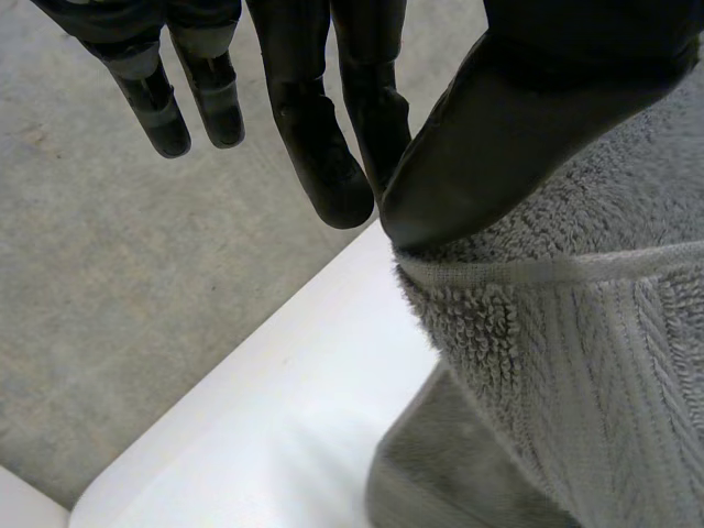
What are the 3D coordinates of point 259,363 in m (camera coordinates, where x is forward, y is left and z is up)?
(0.627, 0.137, -0.139)

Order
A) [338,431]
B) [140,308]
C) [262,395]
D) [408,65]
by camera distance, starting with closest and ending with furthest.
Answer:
[338,431] → [262,395] → [140,308] → [408,65]

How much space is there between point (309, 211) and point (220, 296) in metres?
0.210

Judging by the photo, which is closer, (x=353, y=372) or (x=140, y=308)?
(x=353, y=372)

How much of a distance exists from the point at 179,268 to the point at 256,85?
0.319 m

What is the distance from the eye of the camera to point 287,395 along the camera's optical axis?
0.508 metres

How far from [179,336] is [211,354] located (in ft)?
0.196

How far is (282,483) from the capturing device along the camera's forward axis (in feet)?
1.293

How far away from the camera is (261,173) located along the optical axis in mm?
713

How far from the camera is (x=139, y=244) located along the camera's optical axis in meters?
0.634

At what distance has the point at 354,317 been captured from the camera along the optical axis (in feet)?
1.845

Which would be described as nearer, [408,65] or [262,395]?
[262,395]

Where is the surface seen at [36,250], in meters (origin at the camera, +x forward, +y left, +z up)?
(0.574, 0.425, 0.023)

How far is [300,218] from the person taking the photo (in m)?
0.754

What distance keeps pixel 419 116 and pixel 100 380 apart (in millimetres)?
721

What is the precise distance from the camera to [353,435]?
38.9 centimetres

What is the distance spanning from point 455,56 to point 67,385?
0.907 m

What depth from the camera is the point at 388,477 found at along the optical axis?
11.39 inches

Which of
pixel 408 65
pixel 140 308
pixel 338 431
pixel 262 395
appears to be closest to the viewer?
pixel 338 431

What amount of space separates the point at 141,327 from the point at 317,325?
0.270 m

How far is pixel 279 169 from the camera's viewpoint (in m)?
0.728

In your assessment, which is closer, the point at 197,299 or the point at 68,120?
the point at 68,120

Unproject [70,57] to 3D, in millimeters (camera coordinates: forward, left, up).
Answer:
(572, 377, 281)
